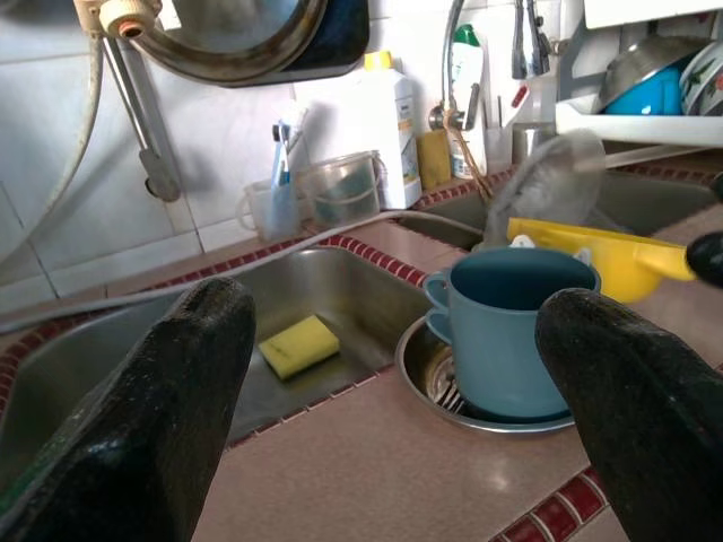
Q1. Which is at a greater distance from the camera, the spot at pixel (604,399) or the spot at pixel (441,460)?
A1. The spot at pixel (441,460)

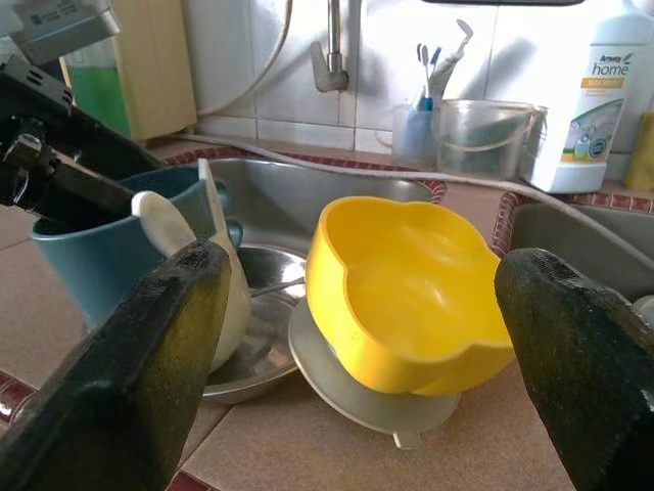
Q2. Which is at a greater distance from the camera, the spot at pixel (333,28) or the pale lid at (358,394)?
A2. The spot at pixel (333,28)

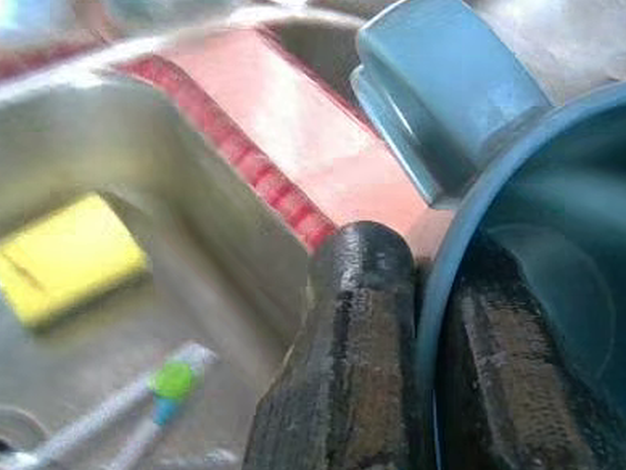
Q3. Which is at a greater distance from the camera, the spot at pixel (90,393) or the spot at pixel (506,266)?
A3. The spot at pixel (90,393)

